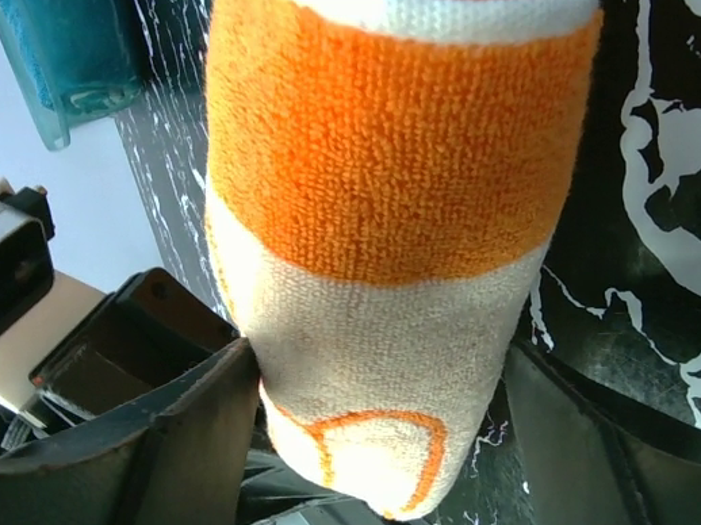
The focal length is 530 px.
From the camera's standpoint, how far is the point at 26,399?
0.640 ft

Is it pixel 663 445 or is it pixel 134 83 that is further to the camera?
pixel 134 83

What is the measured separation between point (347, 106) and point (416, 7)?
17 mm

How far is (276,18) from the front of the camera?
7.9 centimetres

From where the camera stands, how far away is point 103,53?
432 mm

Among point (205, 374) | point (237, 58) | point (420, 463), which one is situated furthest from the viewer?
point (420, 463)

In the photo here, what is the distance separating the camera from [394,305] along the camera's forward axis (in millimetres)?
104

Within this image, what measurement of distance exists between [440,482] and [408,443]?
29mm

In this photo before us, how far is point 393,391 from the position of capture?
122 millimetres

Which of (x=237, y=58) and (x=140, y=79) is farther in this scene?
(x=140, y=79)

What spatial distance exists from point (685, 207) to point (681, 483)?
72mm

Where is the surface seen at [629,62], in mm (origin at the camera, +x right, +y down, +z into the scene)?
(60, -43, 110)

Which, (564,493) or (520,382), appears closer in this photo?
(564,493)

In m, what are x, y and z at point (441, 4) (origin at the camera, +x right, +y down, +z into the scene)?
(0.012, -0.035, 0.071)

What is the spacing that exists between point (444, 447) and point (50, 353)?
0.15 m

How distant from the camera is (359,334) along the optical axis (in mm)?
110

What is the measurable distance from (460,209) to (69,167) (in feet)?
2.43

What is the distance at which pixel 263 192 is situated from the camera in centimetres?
9.7

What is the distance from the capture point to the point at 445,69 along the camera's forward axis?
2.96 inches

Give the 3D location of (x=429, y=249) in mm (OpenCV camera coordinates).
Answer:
(14, -2, 95)

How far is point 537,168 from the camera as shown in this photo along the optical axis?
0.290 ft

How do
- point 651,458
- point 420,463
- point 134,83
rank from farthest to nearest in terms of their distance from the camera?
point 134,83 → point 420,463 → point 651,458

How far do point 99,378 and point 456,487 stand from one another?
15.9 cm
